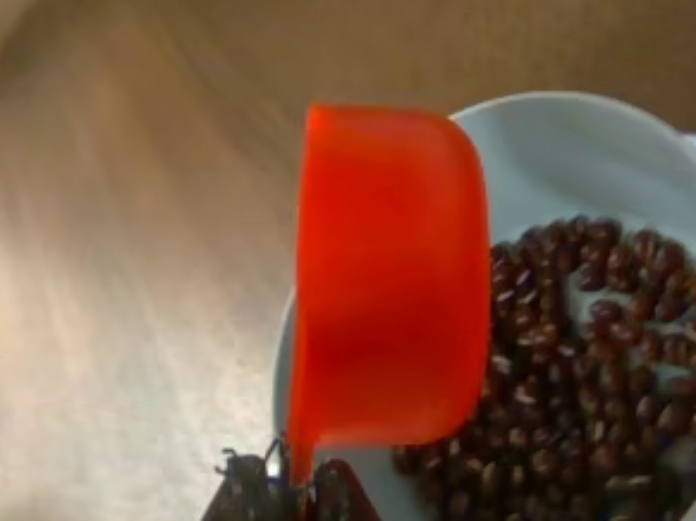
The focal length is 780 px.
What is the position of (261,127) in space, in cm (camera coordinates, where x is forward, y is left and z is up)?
(42.3, 4.8, 7.3)

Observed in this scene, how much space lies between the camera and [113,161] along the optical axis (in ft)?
1.76

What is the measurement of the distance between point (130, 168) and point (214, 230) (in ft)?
0.43

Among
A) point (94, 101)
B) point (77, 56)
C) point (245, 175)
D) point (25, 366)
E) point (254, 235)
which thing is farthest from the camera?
point (77, 56)

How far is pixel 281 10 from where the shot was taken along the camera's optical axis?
18.11 inches

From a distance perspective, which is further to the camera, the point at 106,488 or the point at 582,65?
the point at 106,488

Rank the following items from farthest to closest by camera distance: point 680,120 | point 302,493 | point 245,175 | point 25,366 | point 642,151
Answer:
point 25,366
point 245,175
point 680,120
point 642,151
point 302,493

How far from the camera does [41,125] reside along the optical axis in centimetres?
66.6

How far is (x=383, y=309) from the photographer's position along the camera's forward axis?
96 millimetres

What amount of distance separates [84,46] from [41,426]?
0.36 meters

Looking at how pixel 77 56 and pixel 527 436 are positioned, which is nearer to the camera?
pixel 527 436

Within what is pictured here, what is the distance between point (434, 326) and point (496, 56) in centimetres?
24.9

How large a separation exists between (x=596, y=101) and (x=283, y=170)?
23.9cm

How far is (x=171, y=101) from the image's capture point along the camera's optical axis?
511 mm

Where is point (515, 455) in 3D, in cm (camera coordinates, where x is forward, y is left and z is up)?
(19.4, -4.0, -4.7)

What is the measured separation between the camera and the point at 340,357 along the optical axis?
0.10 metres

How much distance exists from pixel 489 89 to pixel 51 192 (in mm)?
400

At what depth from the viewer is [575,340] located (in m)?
0.20

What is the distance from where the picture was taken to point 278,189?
39.1cm

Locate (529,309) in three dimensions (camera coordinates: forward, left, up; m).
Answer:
(0.210, -0.048, -0.013)

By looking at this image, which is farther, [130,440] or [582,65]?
[130,440]

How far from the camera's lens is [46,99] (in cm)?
68.5

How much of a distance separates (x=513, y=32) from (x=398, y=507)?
20.6 cm
